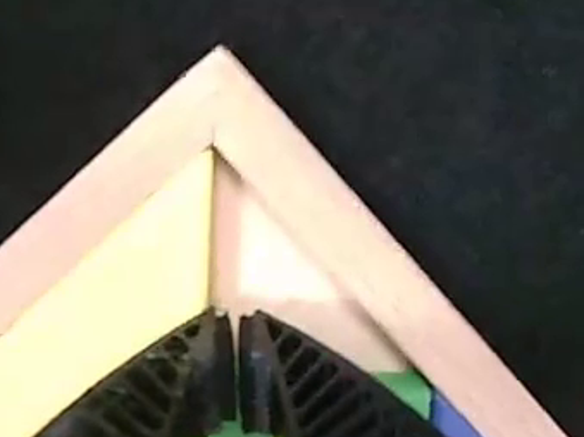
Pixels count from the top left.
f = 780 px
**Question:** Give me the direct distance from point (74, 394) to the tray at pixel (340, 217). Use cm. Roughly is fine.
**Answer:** 5cm

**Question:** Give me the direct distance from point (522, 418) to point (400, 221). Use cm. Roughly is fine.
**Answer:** 4cm

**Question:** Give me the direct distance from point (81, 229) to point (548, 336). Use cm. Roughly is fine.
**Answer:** 8cm

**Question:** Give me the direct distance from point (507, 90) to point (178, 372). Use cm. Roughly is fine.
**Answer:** 7cm

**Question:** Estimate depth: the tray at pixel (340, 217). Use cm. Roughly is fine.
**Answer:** 12cm

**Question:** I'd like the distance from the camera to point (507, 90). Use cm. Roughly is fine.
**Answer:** 12cm

